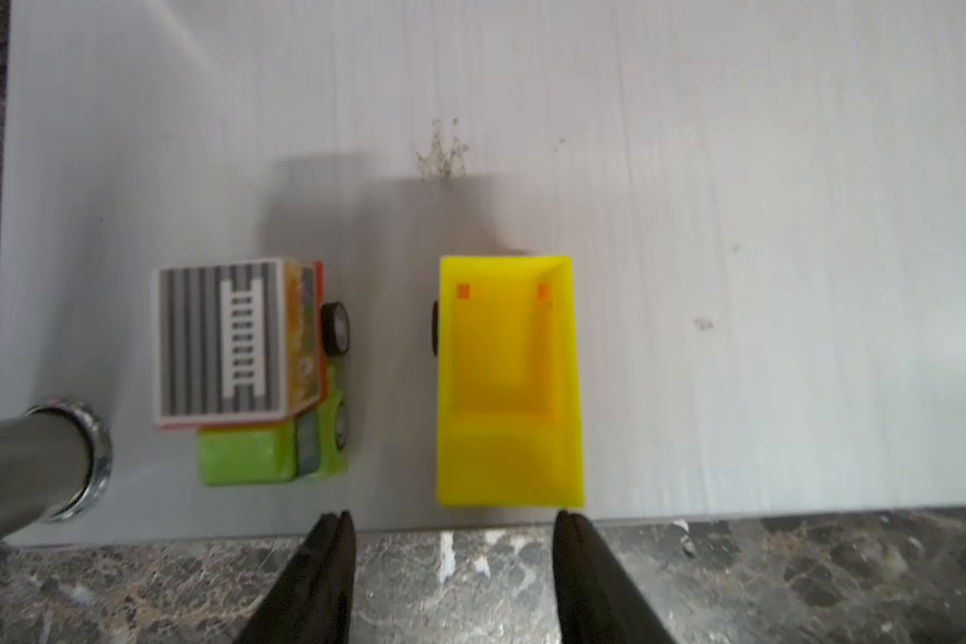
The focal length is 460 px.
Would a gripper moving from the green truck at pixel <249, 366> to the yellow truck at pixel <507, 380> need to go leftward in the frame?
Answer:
no
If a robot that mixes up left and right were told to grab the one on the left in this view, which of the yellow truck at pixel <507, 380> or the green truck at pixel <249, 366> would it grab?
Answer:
the yellow truck
